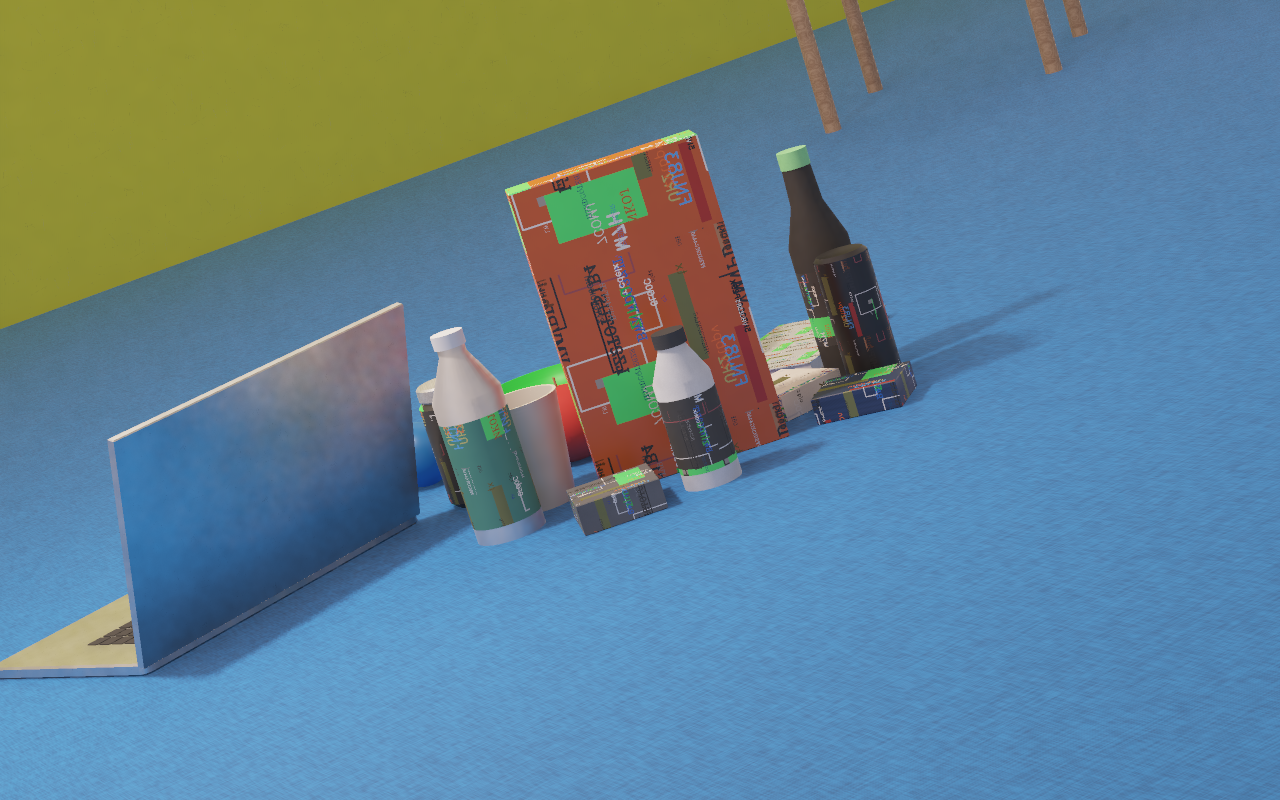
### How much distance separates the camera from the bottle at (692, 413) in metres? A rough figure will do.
2.3

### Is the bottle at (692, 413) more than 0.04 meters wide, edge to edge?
Yes.

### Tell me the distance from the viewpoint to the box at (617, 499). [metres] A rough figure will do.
2.3

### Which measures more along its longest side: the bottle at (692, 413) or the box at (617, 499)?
bottle

